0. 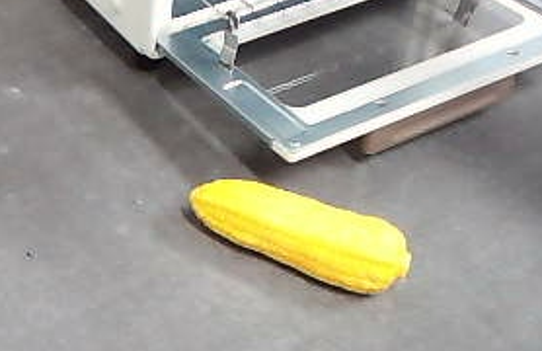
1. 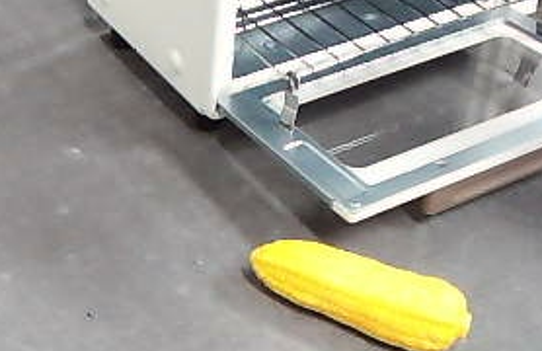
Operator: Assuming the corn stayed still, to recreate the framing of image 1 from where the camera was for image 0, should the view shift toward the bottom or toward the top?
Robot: toward the top
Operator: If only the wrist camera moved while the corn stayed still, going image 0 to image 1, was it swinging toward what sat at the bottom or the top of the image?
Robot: the top
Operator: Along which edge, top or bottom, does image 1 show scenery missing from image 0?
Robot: top
